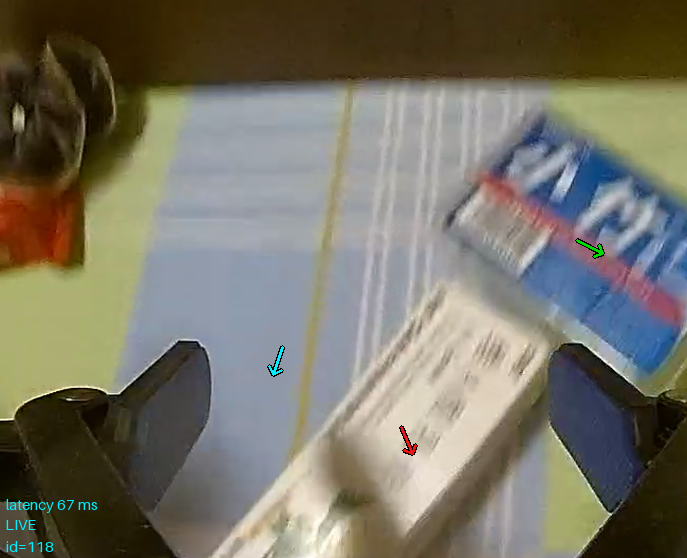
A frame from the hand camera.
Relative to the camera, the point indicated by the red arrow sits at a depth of 20.8 centimetres.
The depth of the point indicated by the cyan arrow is 25.5 centimetres.
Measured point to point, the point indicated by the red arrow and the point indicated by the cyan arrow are 6.5 centimetres apart.
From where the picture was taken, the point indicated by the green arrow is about 20.7 centimetres away.
